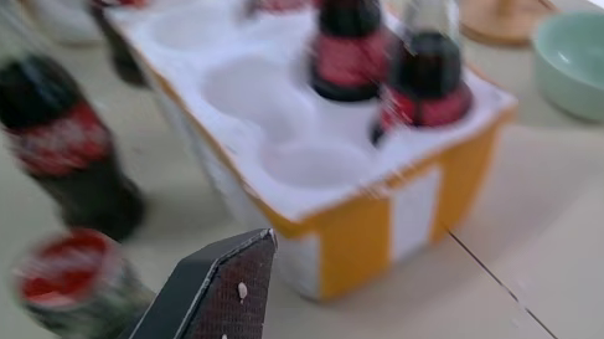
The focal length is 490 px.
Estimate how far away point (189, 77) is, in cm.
30.9
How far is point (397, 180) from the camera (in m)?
0.26
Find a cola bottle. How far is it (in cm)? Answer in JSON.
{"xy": [61, 143], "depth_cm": 27.8}
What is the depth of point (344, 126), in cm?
33.1
